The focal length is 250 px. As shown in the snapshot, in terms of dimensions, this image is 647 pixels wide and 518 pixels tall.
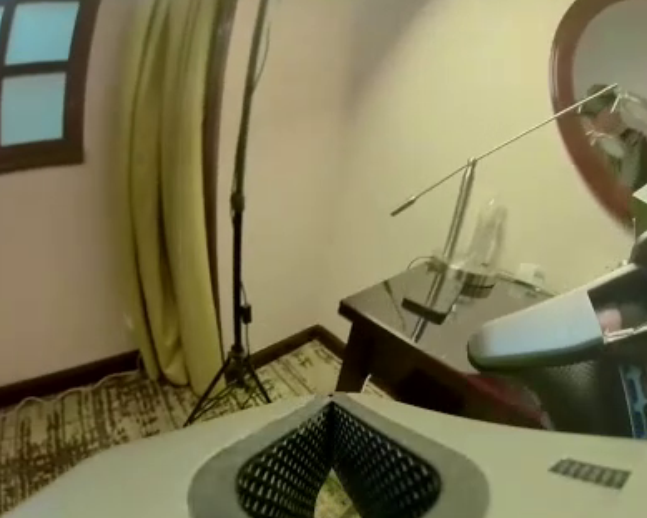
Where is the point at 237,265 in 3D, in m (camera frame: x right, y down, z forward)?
(-0.208, 0.015, 0.588)

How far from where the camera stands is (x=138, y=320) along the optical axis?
817 mm

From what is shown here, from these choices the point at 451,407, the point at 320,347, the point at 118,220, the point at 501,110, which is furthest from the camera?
the point at 320,347

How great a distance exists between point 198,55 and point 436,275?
0.871 metres

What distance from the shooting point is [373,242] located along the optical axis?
104.1 cm

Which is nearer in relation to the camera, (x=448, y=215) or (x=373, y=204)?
(x=448, y=215)

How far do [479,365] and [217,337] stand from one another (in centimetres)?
91.6

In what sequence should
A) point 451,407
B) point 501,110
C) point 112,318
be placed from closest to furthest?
point 451,407 → point 501,110 → point 112,318

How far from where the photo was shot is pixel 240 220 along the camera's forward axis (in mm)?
552

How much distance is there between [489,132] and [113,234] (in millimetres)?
1313

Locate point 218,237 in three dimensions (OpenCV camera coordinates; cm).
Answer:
(-35.3, -7.4, 81.3)

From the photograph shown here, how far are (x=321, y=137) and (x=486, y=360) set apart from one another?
40.76 inches

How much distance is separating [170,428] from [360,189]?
1228 millimetres

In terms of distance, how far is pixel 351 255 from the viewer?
1.140 meters

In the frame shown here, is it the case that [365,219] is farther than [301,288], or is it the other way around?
[301,288]

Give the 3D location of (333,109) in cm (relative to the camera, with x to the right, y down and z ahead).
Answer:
(3.9, -62.6, 96.4)

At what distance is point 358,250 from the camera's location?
3.624 feet

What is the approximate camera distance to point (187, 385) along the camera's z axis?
95.5 centimetres

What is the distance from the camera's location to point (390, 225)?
3.188 ft

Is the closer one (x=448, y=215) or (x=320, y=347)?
(x=448, y=215)

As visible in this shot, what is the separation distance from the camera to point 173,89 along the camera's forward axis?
0.598m

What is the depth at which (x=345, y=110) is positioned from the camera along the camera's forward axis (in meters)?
1.002

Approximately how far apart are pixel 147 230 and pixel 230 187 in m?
0.309
